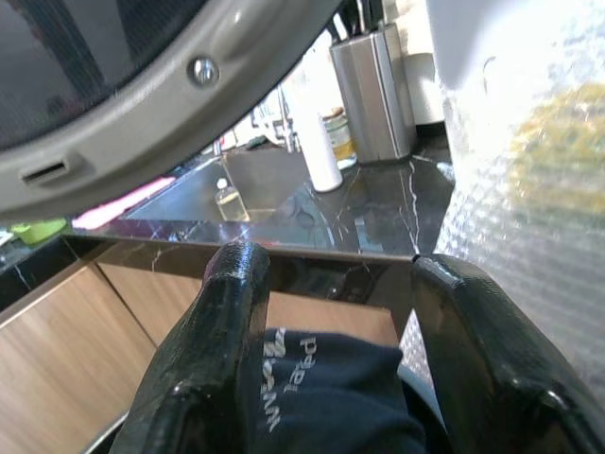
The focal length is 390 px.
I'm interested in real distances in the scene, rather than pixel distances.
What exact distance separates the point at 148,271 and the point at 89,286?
167mm

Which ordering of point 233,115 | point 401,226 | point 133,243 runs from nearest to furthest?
point 233,115
point 401,226
point 133,243

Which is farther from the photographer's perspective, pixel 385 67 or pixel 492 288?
pixel 385 67

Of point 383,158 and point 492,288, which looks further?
point 383,158

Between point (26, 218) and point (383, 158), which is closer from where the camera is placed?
point (26, 218)

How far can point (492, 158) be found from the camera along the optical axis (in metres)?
0.19

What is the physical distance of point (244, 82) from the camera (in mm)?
141

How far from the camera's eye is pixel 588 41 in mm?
143

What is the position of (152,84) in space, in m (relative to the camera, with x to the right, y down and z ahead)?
(-0.057, -0.053, 0.142)

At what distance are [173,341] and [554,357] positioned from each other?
2.44 inches

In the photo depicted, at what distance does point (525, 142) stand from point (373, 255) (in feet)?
1.05

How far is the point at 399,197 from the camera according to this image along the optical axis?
61.0cm

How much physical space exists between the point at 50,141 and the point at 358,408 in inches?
7.26

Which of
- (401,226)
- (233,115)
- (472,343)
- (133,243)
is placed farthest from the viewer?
(133,243)

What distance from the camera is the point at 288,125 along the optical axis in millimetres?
975

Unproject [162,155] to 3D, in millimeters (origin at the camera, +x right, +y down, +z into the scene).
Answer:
(-59, -29, 156)

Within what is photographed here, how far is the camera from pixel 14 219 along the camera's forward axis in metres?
0.19

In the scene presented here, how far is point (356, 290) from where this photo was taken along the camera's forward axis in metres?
0.53

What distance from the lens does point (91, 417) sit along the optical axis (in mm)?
942

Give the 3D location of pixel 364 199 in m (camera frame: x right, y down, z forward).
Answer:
(0.097, -0.046, 0.645)

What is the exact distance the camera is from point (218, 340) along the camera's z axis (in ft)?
0.20

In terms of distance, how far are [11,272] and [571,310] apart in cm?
111.8

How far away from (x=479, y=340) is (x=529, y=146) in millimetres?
142
